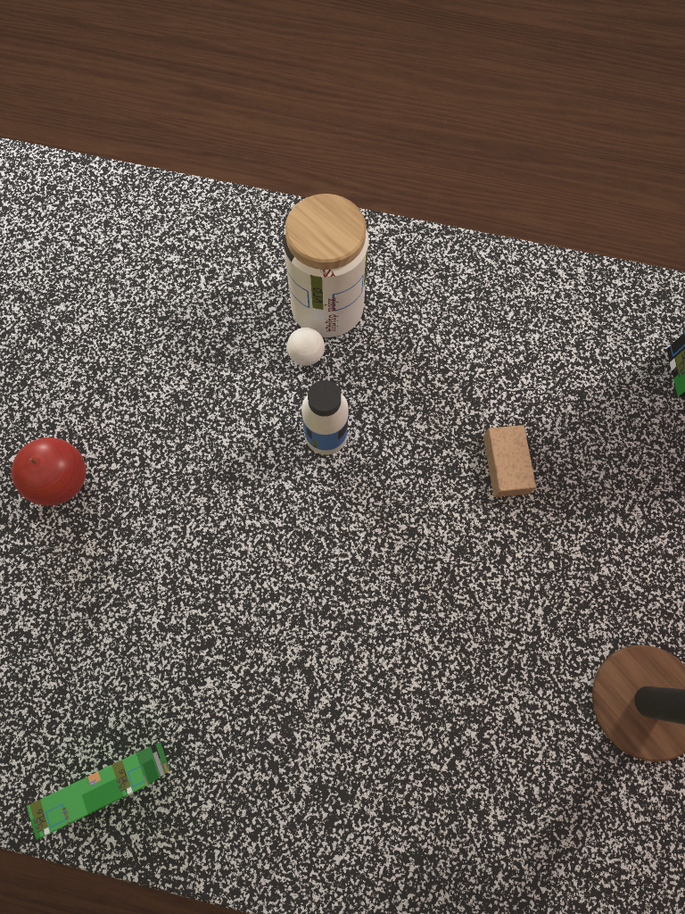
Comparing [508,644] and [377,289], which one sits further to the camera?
[377,289]

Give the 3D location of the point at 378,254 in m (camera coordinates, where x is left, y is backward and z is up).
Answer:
(-0.041, -0.743, 0.232)

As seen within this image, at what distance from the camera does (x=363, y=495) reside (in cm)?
65.8

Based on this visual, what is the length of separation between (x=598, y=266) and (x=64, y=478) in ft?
2.026

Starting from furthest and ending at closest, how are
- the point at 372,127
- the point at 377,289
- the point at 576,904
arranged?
the point at 372,127 → the point at 377,289 → the point at 576,904

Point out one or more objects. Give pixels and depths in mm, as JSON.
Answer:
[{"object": "bottle", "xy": [325, 418], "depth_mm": 588}, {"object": "ball", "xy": [305, 346], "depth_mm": 666}]

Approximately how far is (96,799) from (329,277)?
1.559 ft

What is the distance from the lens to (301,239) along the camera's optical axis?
1.910 feet

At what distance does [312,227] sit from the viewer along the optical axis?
1.924 ft

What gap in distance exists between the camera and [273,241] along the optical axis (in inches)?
29.43

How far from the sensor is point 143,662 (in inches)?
23.94

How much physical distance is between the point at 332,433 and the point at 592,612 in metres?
0.305

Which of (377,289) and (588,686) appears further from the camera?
(377,289)

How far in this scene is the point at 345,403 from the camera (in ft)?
1.980

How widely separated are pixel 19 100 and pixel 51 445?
1490 millimetres

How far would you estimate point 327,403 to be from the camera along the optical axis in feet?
1.886

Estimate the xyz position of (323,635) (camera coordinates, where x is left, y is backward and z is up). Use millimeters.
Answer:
(18, -617, -169)

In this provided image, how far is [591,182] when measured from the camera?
160.1 cm
